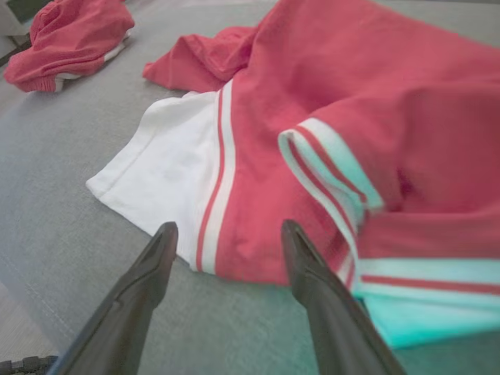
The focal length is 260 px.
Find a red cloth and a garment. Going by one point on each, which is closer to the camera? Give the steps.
Red cloth: at (80, 27), depth ≈ 31.3 cm
Garment: at (404, 115), depth ≈ 9.7 cm
Compare the depths: 9.7 < 31.3
Closer: garment
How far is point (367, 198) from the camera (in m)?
0.113
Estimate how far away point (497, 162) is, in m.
0.087
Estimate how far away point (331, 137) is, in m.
0.104
